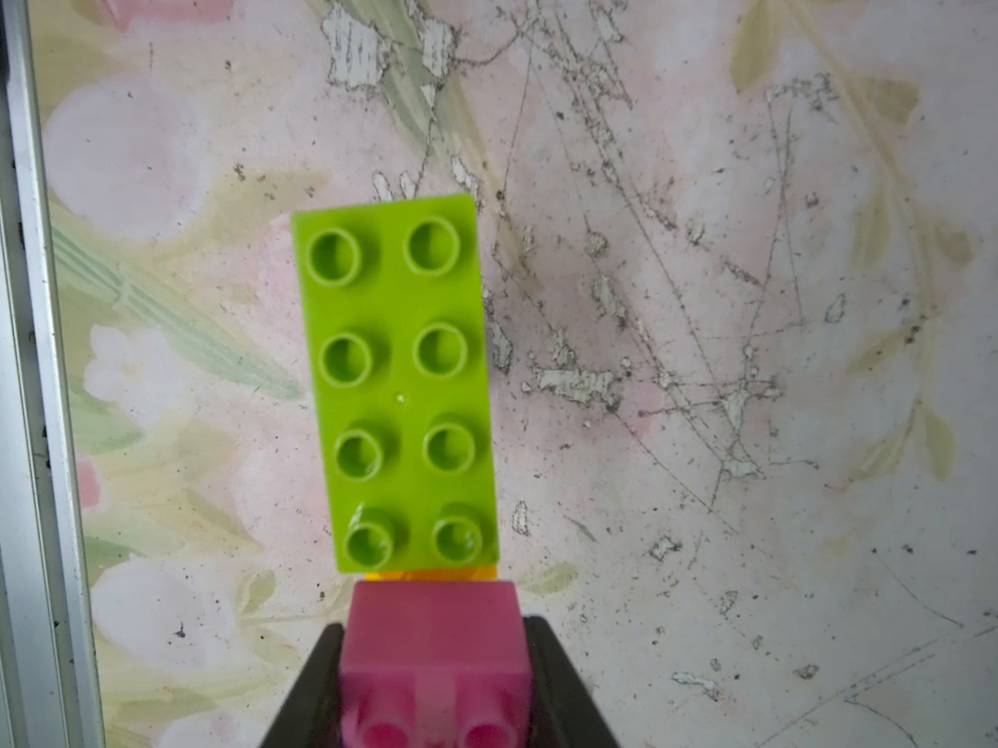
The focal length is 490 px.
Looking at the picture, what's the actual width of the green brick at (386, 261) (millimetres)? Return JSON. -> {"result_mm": 30}
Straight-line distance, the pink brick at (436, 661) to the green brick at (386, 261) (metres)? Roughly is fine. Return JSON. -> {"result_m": 0.06}
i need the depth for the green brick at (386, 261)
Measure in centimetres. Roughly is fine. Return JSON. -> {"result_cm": 8}
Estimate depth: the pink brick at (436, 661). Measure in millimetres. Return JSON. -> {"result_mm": 79}
